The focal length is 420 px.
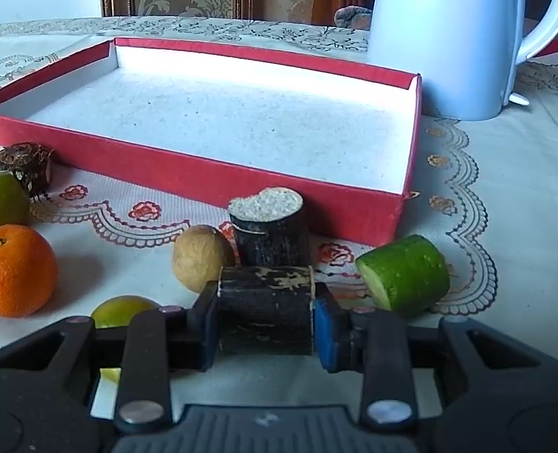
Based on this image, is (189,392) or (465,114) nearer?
(189,392)

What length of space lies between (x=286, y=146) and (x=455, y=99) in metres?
0.179

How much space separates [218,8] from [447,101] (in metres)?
0.900

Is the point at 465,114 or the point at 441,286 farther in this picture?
the point at 465,114

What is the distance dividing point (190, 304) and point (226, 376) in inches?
1.63

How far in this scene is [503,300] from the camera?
7.21 inches

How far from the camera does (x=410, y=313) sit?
0.164 meters

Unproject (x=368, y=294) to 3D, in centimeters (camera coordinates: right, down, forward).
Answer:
(4.1, 3.1, 18.9)

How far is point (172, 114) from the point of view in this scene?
323mm

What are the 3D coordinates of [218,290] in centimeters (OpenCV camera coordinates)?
(-1.9, 2.0, 12.9)

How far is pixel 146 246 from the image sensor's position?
0.207 metres

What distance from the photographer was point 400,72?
0.329m

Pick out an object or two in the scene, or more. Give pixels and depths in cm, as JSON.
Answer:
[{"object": "kettle", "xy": [453, 0], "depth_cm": 30.7}, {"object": "empty red tray", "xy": [187, 170], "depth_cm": 21.9}]

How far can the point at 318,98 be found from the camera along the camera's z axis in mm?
351

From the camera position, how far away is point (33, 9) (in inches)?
33.79

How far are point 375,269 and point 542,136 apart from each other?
0.291 metres

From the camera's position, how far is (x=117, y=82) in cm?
37.8

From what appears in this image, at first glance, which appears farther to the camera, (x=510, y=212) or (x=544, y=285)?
(x=510, y=212)
